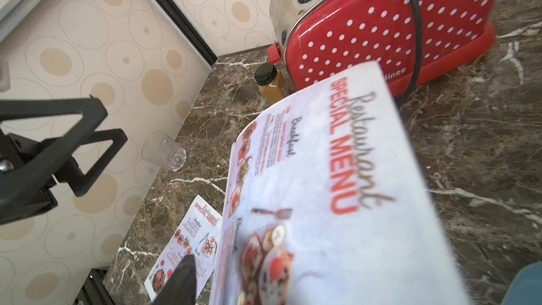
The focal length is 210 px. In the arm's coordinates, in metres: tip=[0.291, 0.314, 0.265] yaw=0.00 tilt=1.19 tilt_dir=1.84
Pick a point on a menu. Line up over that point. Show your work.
Menu: pixel (194, 239)
Going straight down, the gripper lands at: (354, 297)
Gap right in the image ≈ -0.281 m
Gap up in the image ≈ 0.099 m
Image right, in the arm's axes = (cos(yaw), sin(yaw)) = (cos(0.00), sin(0.00)) = (1.000, 0.000)
Image up, in the arm's axes = (-sin(yaw), cos(yaw)) = (0.000, 1.000)
Move = gap right × image right + gap up × image up = -0.281 × (1.000, 0.000) + 0.099 × (0.000, 1.000) = (-0.281, 0.099) m
Target = tip + move = (0.291, 0.314) + (-0.281, 0.099) = (0.010, 0.413) m
Length of the move = √((-0.281)² + 0.099²) = 0.298 m
Lined up already (within 0.02 m)? 0.298 ≥ 0.02, so no
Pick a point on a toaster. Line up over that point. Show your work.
Toaster: pixel (344, 22)
Going straight down, the gripper lands at: (354, 297)
Gap right in the image ≈ 0.092 m (as if seen from straight overhead; perspective puts the point's pixel left of the landing spot)
Gap up in the image ≈ 0.247 m
Image right, in the arm's axes = (cos(yaw), sin(yaw)) = (cos(0.00), sin(0.00)) = (1.000, 0.000)
Image up, in the arm's axes = (-sin(yaw), cos(yaw)) = (0.000, 1.000)
Move = gap right × image right + gap up × image up = 0.092 × (1.000, 0.000) + 0.247 × (0.000, 1.000) = (0.092, 0.247) m
Target = tip + move = (0.291, 0.314) + (0.092, 0.247) = (0.383, 0.561) m
Length of the move = √(0.092² + 0.247²) = 0.264 m
Lined up already (within 0.02 m)? 0.264 ≥ 0.02, so no
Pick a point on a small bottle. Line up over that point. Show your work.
Small bottle: pixel (270, 79)
Going straight down, the gripper lands at: (354, 297)
Gap right in the image ≈ -0.036 m
Gap up in the image ≈ 0.310 m
Image right, in the arm's axes = (cos(yaw), sin(yaw)) = (cos(0.00), sin(0.00)) = (1.000, 0.000)
Image up, in the arm's axes = (-sin(yaw), cos(yaw)) = (0.000, 1.000)
Move = gap right × image right + gap up × image up = -0.036 × (1.000, 0.000) + 0.310 × (0.000, 1.000) = (-0.036, 0.310) m
Target = tip + move = (0.291, 0.314) + (-0.036, 0.310) = (0.255, 0.624) m
Length of the move = √((-0.036)² + 0.310²) = 0.312 m
Lined up already (within 0.02 m)? 0.312 ≥ 0.02, so no
